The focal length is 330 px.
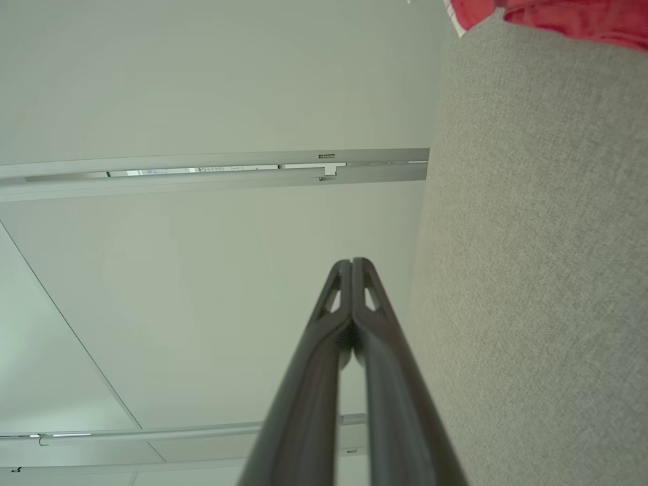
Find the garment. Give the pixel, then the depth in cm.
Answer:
[577,17], 13.6 cm

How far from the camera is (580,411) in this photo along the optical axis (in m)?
0.159

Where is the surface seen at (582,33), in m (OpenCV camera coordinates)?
(0.113, -0.092, 0.135)

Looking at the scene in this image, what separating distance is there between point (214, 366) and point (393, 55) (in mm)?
977

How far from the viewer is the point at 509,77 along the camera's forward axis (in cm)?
20.5

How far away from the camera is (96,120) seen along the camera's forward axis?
654 millimetres

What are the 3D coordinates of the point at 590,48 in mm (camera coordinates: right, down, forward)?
(122, -89, 141)

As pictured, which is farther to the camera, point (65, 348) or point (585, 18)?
point (65, 348)

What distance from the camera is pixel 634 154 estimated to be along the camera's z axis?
0.123m

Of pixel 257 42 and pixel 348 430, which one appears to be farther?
pixel 348 430

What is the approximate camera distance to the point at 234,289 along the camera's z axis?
0.886 m

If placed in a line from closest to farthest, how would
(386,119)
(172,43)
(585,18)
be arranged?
(585,18) → (172,43) → (386,119)

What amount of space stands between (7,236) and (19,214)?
74 millimetres

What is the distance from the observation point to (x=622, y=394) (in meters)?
0.136

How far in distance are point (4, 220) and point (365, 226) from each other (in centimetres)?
81.4

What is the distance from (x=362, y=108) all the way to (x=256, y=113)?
21.2 cm

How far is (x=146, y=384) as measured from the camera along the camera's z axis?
3.577 feet

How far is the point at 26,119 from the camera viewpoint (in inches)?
25.36
